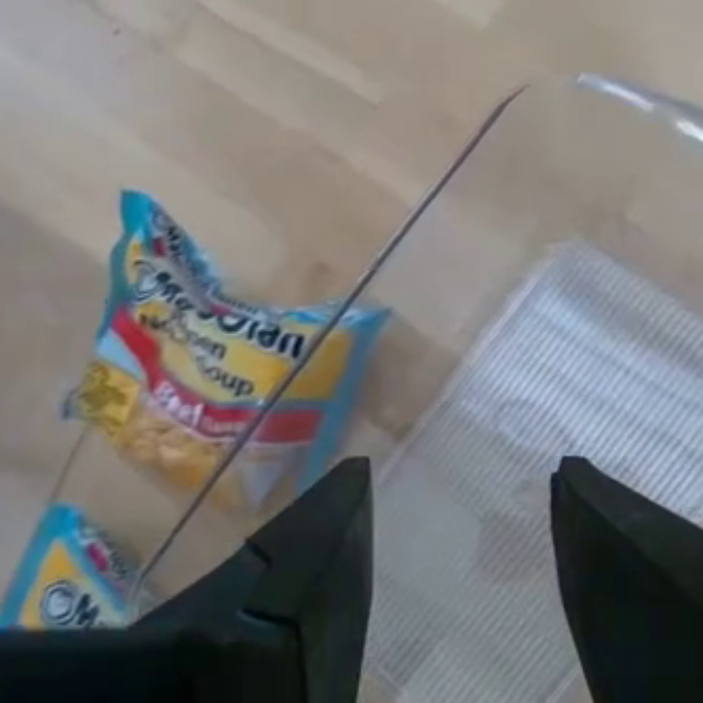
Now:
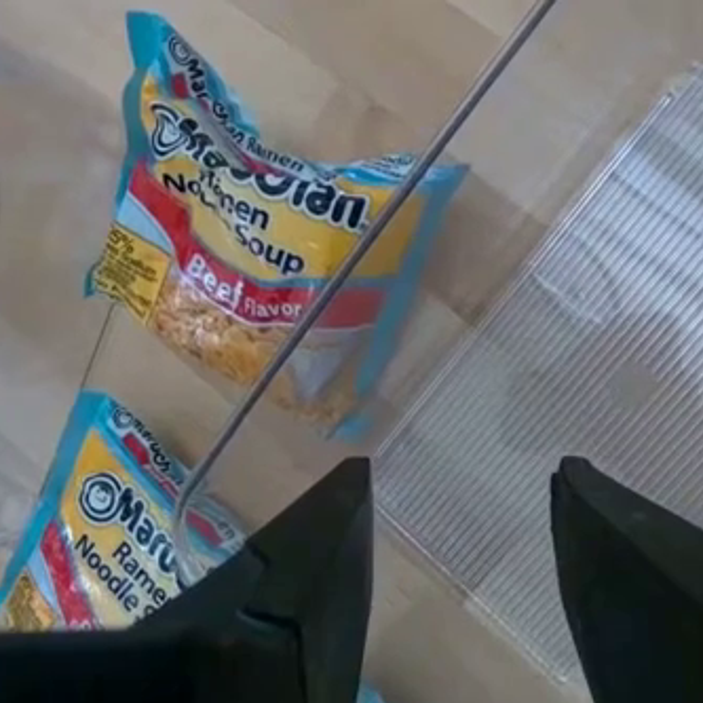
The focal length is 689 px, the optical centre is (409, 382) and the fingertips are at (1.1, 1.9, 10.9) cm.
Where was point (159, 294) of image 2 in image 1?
[129, 415]
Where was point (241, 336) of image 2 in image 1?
[199, 451]
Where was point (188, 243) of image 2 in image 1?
[158, 372]
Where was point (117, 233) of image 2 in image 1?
[96, 364]
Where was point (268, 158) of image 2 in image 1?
[228, 303]
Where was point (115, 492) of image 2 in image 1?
[73, 598]
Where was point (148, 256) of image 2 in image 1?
[122, 383]
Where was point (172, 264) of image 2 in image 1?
[142, 390]
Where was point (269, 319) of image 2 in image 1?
[222, 435]
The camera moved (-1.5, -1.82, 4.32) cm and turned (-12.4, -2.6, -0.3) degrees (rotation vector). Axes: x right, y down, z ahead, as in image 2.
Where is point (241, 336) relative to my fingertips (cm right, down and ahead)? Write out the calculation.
Match in image 1: (199, 451)
Lens distortion: small
With the camera's turn undone = (199, 451) rotated by (12.4, 2.6, 0.3) degrees = (232, 300)
Parallax in y = 300 − 336 = -36 px
Pixels from centre = 300 − 382 = -82 px
Depth = (focal length × move down − pixels from centre × move ahead) ÷ parallax = (689 × (-1.82) − (-82) × 4.32) ÷ (-36) = (-1253.98 − (-354.24)) ÷ (-36) = -899.74 ÷ (-36) = 25.0 cm
Right of the camera = (x − centre x) × depth ÷ focal length = (241 − 409) × 25.0 ÷ 689 = -6.1 cm
Down from the camera = (y − centre y) × depth ÷ focal length = (336 − 382) × 25.0 ÷ 689 = -1.7 cm
From the fingertips = (right, down, depth) − fingertips = (-6.1, -1.7, 25.0) − (1.1, 1.9, 10.9) = (-7.2, -3.6, 14.1) cm
Would the fingertips close on that exact spot? no
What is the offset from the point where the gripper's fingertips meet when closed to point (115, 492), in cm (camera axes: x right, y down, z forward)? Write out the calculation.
Match in image 1: (73, 598)
Lens distortion: small
With the camera's turn undone = (73, 598) rotated by (12.4, 2.6, 0.3) degrees = (123, 438)
Parallax in y = 438 − 492 = -54 px
Pixels from centre = 438 − 382 = 56 px
Depth = (focal length × move down − pixels from centre × move ahead) ÷ parallax = (689 × (-1.82) − 56 × 4.32) ÷ (-54) = (-1253.98 − 241.92) ÷ (-54) = -1495.9 ÷ (-54) = 27.7 cm
Right of the camera ≈ -11.9 cm
Down from the camera ≈ 4.5 cm
From the fingertips = (right, down, depth) − fingertips = (-11.9, 4.5, 27.7) − (1.1, 1.9, 10.9) = (-13.0, 2.6, 16.8) cm
Would the fingertips close on that exact spot? no
